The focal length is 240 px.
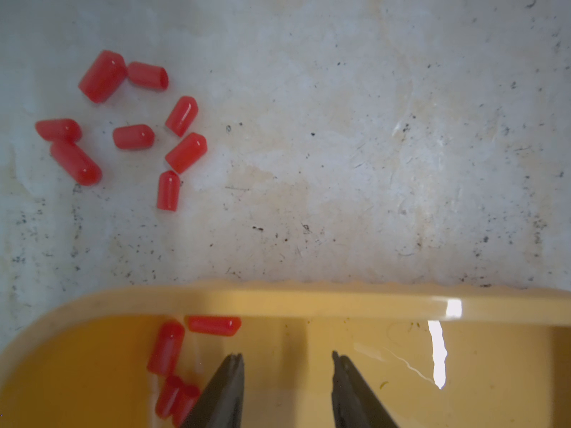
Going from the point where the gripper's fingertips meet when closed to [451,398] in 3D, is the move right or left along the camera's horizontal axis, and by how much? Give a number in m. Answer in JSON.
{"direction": "right", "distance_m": 0.081}

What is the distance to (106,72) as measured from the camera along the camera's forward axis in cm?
11.2

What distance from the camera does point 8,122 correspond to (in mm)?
120

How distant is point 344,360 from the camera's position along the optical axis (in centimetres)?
8.5

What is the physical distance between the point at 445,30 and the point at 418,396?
0.532ft

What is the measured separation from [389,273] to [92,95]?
163mm

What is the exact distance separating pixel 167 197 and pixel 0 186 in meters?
0.092

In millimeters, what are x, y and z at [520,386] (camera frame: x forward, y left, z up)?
(112, -109, -75)

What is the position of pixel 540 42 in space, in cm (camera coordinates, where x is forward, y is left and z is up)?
(11.9, -11.8, 7.5)

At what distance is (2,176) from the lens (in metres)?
0.119

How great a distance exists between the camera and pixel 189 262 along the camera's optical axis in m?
0.117

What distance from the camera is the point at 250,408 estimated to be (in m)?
0.111

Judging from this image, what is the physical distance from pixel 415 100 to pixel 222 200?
0.103m

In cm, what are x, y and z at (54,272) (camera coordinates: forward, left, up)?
(11.8, 12.0, -2.8)

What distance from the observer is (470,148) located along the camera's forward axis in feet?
0.387

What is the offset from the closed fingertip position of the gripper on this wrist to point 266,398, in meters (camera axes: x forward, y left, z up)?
(0.018, 0.006, -0.029)

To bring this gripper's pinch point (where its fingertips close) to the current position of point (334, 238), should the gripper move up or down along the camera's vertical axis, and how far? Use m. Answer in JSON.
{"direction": "up", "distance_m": 0.043}

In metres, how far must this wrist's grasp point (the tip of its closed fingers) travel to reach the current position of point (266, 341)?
0.021

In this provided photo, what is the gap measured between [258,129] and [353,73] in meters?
0.052

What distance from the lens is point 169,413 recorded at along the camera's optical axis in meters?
0.109

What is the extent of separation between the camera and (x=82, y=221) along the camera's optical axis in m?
0.118

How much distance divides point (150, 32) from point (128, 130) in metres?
0.049
